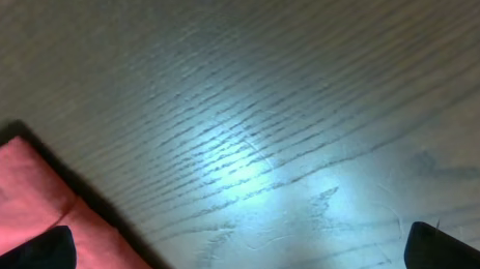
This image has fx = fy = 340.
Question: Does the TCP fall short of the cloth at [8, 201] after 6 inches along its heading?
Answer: No

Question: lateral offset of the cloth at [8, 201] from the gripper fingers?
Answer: About 5.8 inches to the left, I think.

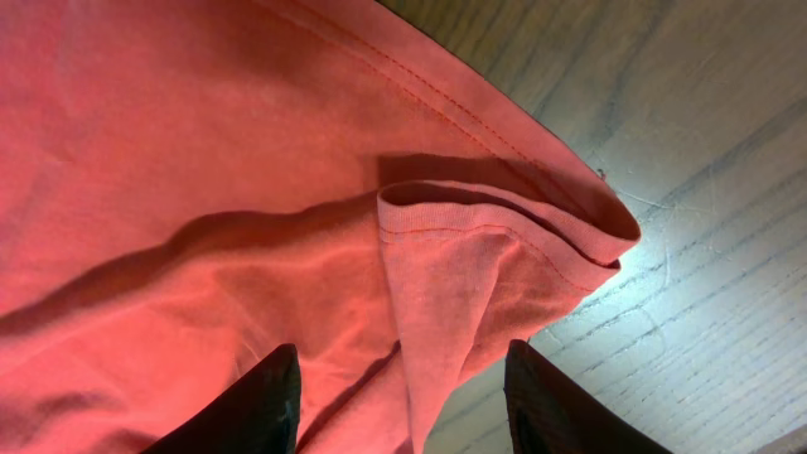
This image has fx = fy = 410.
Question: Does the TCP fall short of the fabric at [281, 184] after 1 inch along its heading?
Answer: Yes

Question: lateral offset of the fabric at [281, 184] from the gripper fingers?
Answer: About 1.8 inches to the left, I think.

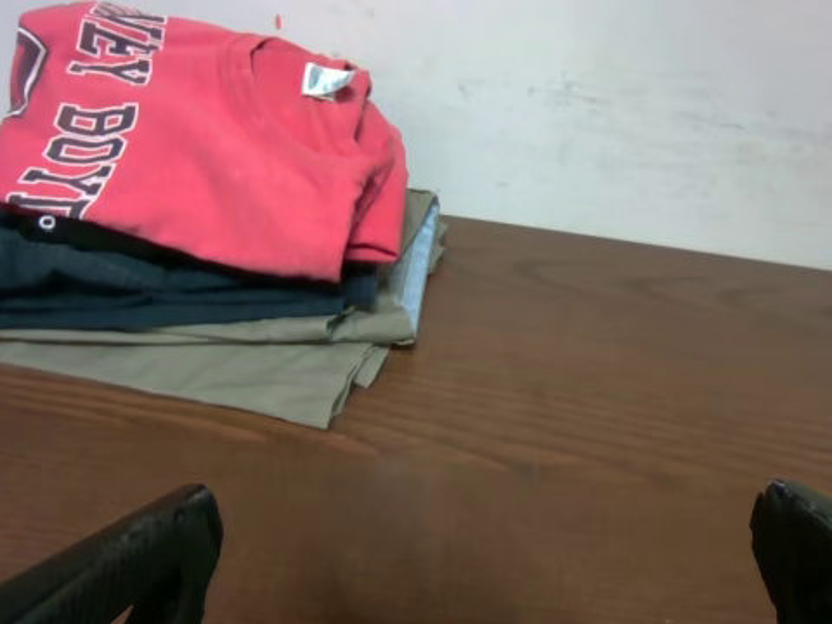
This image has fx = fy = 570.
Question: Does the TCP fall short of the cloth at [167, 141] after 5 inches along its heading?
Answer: Yes

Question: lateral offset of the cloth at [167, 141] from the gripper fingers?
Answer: About 7.5 inches to the left, I think.

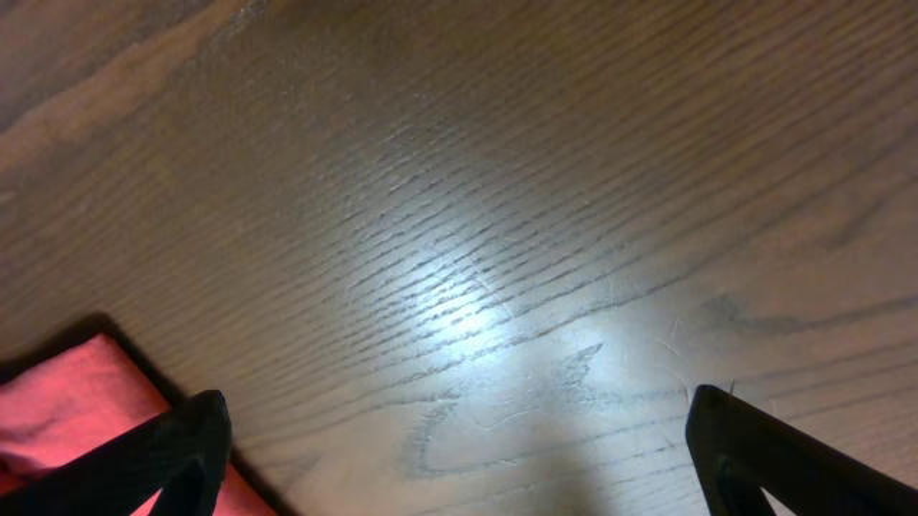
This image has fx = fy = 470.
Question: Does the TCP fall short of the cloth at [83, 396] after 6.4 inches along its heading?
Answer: No

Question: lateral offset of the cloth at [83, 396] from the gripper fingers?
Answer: About 7.1 inches to the left, I think.

